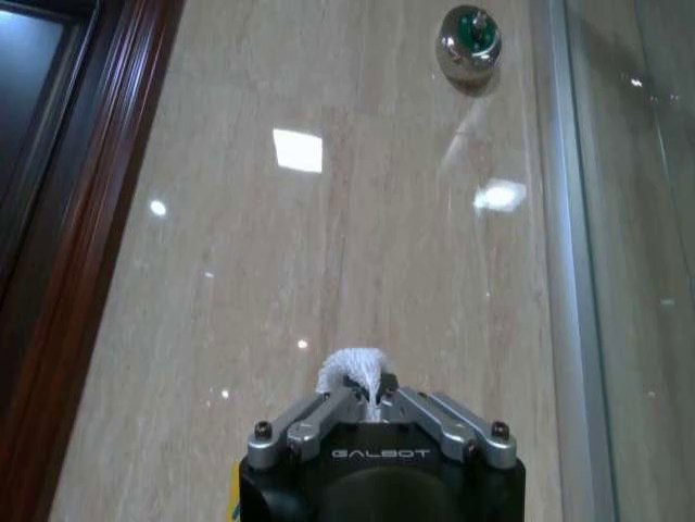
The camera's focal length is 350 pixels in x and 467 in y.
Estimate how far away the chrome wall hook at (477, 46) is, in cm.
47.2
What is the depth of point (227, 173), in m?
0.417
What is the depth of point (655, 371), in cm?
38.7
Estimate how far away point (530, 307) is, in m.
0.426
